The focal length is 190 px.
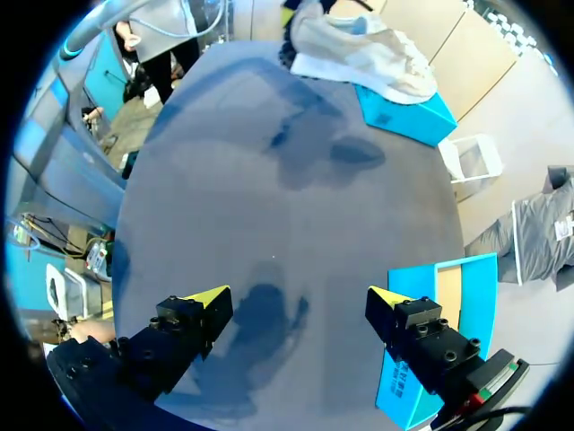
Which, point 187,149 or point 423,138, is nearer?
point 187,149

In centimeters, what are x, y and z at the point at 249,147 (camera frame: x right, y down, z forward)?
(-11.4, -16.8, 40.1)

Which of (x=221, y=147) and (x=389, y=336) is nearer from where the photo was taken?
(x=389, y=336)

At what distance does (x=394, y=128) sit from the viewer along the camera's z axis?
477mm

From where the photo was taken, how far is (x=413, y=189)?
1.457 feet

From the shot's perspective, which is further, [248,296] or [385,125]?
[385,125]

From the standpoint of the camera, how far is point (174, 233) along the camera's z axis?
32.4cm

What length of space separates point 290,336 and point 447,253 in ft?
1.539

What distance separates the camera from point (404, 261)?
383mm

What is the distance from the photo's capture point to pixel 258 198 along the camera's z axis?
0.371 m

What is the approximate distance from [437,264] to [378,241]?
0.514 ft

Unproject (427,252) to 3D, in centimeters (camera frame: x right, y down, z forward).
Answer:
(32.7, 8.1, 40.0)

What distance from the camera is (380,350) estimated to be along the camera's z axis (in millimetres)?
318

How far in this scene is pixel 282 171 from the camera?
396 mm

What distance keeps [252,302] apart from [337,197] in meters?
0.273

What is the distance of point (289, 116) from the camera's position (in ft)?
1.458

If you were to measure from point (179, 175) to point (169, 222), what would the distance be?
0.110 metres
